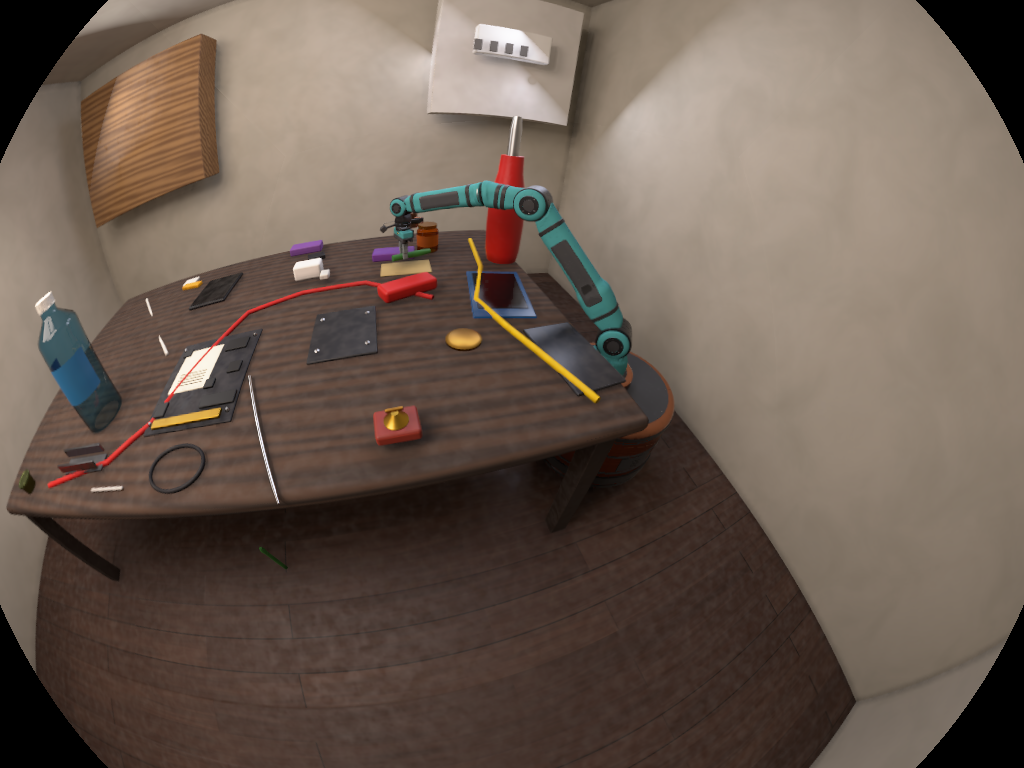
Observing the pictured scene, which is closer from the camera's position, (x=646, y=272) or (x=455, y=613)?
(x=455, y=613)

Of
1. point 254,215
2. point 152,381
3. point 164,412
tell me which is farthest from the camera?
point 254,215

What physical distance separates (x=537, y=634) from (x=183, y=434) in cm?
130.2

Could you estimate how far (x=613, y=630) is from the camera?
995mm

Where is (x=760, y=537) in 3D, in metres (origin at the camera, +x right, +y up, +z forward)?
(1.299, -0.802, 1.291)

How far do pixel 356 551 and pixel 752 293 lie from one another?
209.2cm

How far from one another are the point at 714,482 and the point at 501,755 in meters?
1.625

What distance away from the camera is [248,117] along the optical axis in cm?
131.8

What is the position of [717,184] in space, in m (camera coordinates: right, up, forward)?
(1.055, 1.024, 1.287)

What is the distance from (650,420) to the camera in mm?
1230

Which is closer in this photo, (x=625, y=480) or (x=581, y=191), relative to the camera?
(x=625, y=480)

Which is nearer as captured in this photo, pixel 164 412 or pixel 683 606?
pixel 164 412

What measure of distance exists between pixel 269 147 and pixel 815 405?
3.628 meters

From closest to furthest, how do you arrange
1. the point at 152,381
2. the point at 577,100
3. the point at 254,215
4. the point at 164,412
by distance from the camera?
the point at 164,412 → the point at 152,381 → the point at 254,215 → the point at 577,100

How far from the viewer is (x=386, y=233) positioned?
243.0cm

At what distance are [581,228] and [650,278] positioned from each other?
0.910 metres

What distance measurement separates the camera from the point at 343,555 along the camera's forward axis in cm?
110.0

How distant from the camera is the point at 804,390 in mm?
1093

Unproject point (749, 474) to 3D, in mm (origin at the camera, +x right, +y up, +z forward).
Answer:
(1256, -479, 1425)

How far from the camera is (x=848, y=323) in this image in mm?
841

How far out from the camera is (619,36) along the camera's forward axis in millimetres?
1393

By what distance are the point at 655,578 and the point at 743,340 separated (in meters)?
1.193

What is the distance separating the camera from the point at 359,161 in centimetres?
194.7
